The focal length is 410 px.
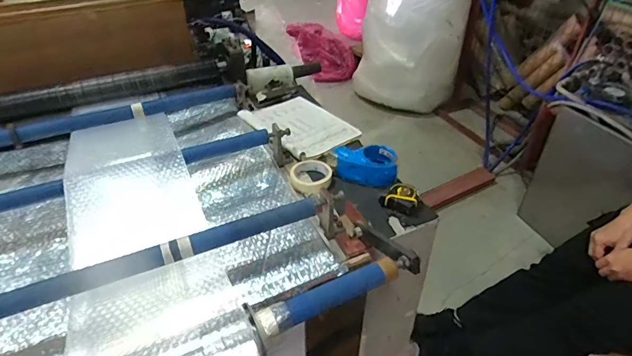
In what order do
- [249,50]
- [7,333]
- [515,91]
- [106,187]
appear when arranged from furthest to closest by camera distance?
1. [515,91]
2. [249,50]
3. [106,187]
4. [7,333]

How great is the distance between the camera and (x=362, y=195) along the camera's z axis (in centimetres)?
87.0

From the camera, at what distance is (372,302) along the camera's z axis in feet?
3.320

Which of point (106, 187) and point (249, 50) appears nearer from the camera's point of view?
point (106, 187)

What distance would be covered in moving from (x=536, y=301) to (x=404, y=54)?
161.6 cm

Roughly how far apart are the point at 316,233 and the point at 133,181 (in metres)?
0.373

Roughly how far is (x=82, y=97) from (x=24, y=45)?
306 mm

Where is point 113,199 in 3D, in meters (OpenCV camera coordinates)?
(-0.383, 0.041, 0.770)

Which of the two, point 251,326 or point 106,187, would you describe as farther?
point 106,187

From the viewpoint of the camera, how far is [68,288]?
0.642 meters

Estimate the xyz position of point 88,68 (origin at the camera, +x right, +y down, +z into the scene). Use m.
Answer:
(-0.728, -0.352, 1.305)

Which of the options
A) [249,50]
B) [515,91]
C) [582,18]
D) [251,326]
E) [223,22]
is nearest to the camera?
[251,326]

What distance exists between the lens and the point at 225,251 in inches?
29.82

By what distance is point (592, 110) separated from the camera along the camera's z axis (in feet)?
4.946

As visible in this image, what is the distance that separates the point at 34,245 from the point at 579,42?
2263 millimetres

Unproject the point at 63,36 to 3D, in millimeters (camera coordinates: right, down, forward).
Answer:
(-766, -431, 1237)

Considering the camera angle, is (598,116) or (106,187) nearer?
(106,187)

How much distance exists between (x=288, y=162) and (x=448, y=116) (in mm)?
1899

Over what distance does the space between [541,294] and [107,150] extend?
1214 millimetres

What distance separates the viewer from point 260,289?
2.326 feet

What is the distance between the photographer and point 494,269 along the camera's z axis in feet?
5.898

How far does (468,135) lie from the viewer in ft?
8.244

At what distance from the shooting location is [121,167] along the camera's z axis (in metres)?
0.818
